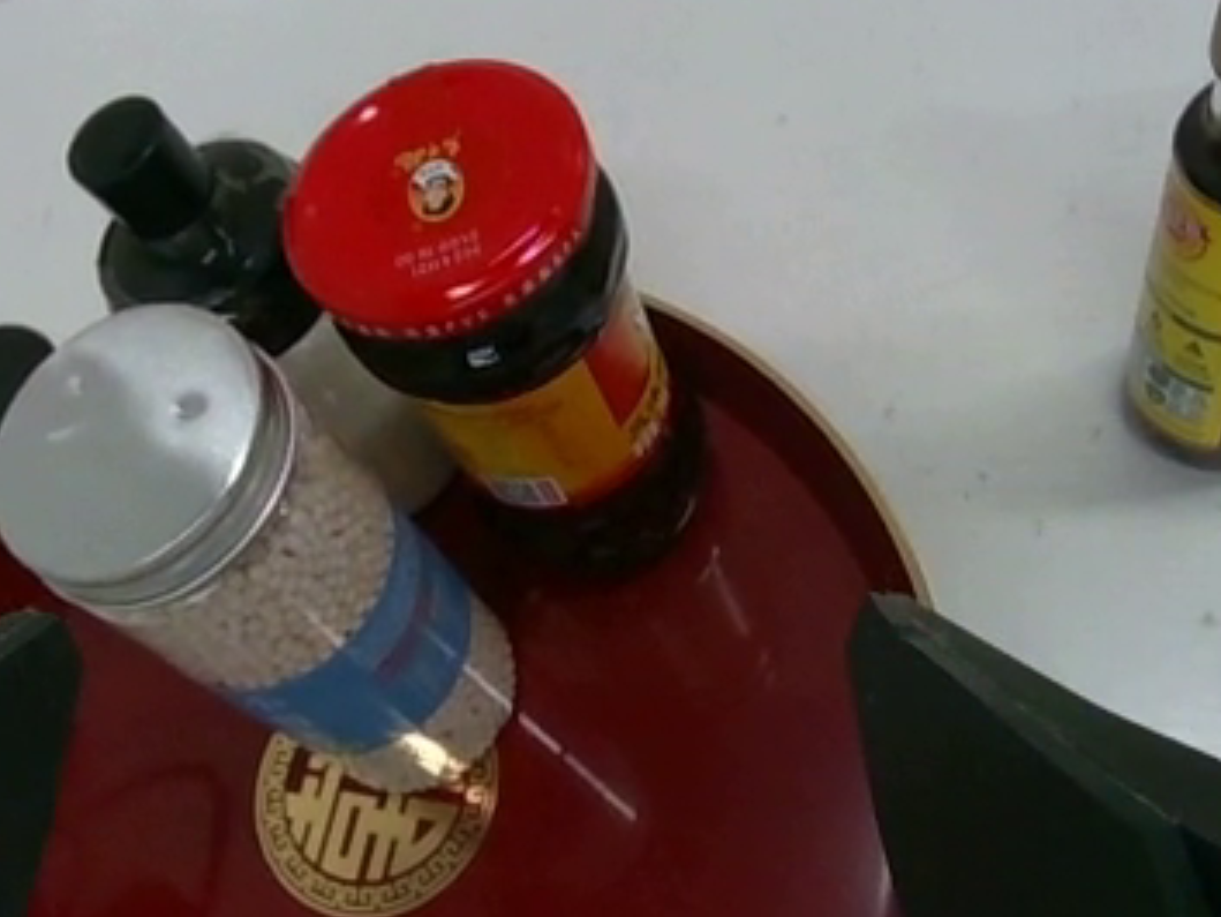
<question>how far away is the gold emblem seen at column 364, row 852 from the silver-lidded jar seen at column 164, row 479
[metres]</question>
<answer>Roughly 0.155 m in a straight line.</answer>
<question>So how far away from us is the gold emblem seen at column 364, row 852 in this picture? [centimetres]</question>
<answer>The camera is 35.6 cm from the gold emblem seen at column 364, row 852.</answer>
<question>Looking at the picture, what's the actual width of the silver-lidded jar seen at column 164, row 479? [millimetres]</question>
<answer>52 mm</answer>
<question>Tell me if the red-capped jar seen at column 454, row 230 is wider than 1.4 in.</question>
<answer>Yes</answer>
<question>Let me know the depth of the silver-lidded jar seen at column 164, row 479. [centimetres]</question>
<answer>Maybe 24.0 cm.</answer>
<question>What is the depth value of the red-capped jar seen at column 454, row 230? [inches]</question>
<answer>I'd say 10.5 in.</answer>
